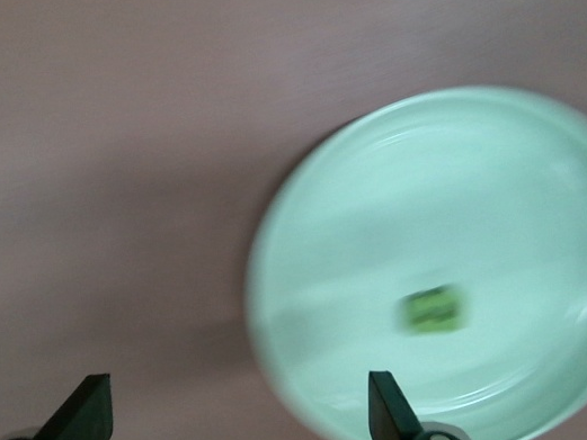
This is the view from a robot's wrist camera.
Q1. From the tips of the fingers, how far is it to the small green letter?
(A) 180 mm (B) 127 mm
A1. B

